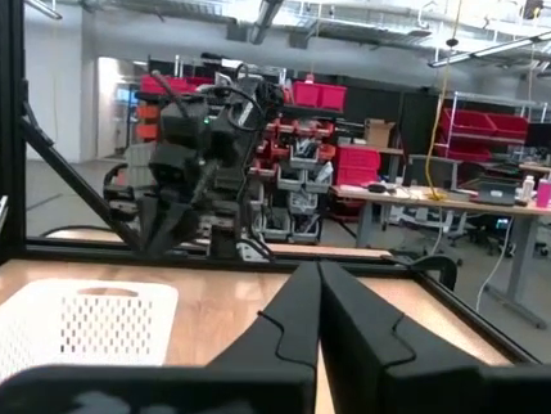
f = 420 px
which is nearer, the point at 466,13 or the point at 333,143
Use a full sentence.
Depth-wise, of the point at 466,13 and the point at 333,143, the nearer is the point at 333,143.
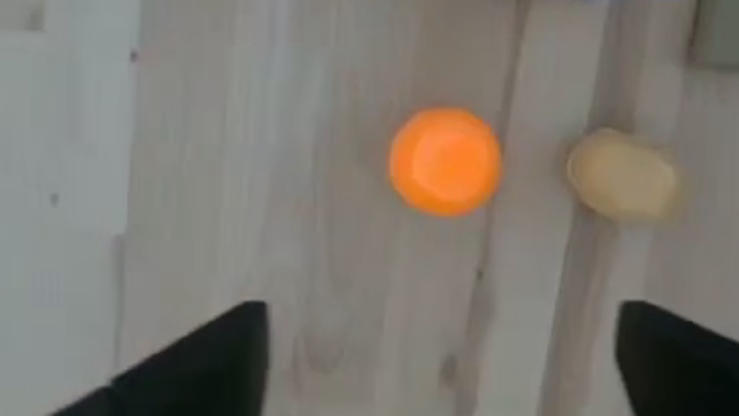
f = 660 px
which is nearer, the point at 649,356 or the point at 196,160
Use a full sentence.
Depth-wise, of the point at 649,356 and the point at 196,160, the nearer is the point at 649,356.
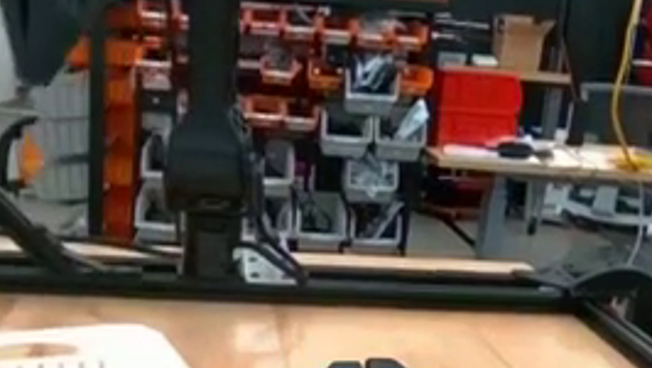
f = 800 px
which is nearer, the point at 626,202 or the point at 101,96
Use a full sentence.
Depth-wise, of the point at 626,202 and the point at 101,96, the nearer is the point at 101,96.
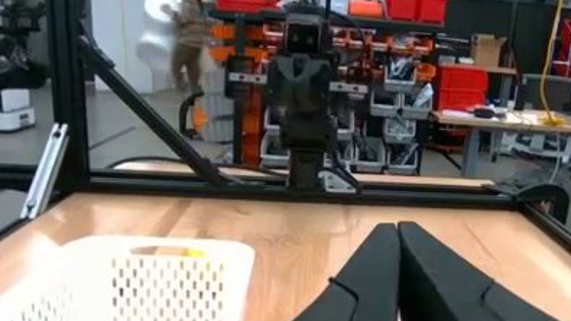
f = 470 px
which is nearer, the point at 177,149 or the point at 538,117
Use a full sentence.
Depth-wise, of the point at 177,149 and the point at 538,117, the nearer is the point at 177,149.
